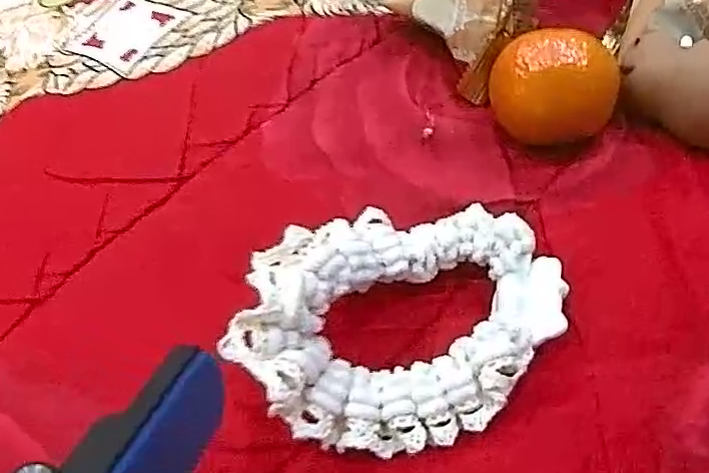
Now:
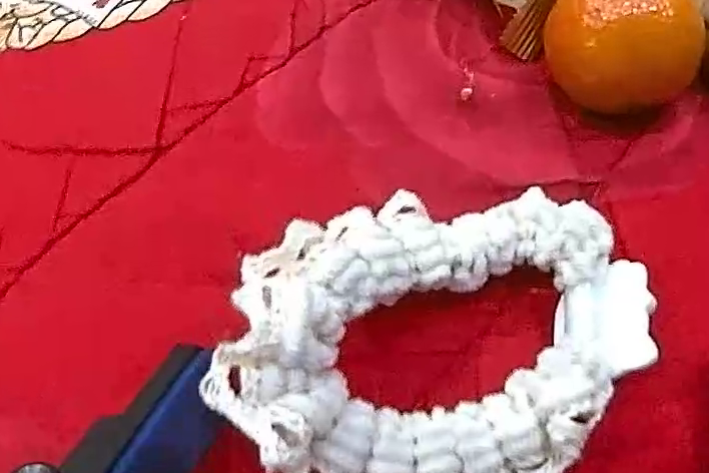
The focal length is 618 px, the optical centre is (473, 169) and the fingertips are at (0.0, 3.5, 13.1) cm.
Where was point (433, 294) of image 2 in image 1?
[396, 284]
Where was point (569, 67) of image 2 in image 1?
[506, 109]
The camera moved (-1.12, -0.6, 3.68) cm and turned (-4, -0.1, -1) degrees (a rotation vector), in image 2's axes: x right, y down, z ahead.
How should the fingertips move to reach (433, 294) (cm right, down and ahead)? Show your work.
In image 1: (396, 284)
Lens distortion: small
Corrected for the turn = (396, 284) rotated by (4, 0.1, 1) degrees = (396, 239)
Disparity in y = 239 - 294 = -55 px
Pixels from centre = 239 - 169 = 70 px
Depth = (focal length × move down - pixels from centre × move ahead) / disparity = (618 × (-0.6) - 70 × 3.68) / (-55) = (-370.8 - 257.6) / (-55) = -628.4 / (-55) = 11.4 cm
Right of the camera = (x - centre x) × depth / focal length = (433 - 473) × 11.4 / 618 = -0.7 cm
Down from the camera = (y - centre y) × depth / focal length = (294 - 169) × 11.4 / 618 = 2.3 cm
From the fingertips = (right, down, depth) - fingertips = (-0.7, 2.3, 11.4) - (0.0, 3.5, 13.1) = (-0.7, -1.2, -1.7) cm
Between the fingers? maybe
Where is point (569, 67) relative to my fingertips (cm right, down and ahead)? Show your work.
In image 1: (506, 109)
Lens distortion: small
Corrected for the turn = (506, 109) rotated by (4, 0.1, 1) degrees = (509, 66)
Disparity in x = 509 - 569 = -60 px
Pixels from centre = 509 - 473 = 36 px
Depth = (focal length × move right - pixels from centre × move ahead) / disparity = (618 × (-1.12) - 36 × 3.68) / (-60) = (-692.16 - 132.48) / (-60) = -824.64 / (-60) = 13.7 cm
Right of the camera = (x - centre x) × depth / focal length = (569 - 473) × 13.7 / 618 = 2.1 cm
Down from the camera = (y - centre y) × depth / focal length = (67 - 169) × 13.7 / 618 = -2.3 cm
From the fingertips = (right, down, depth) - fingertips = (2.1, -2.3, 13.7) - (0.0, 3.5, 13.1) = (2.1, -5.8, 0.6) cm
Between the fingers? no
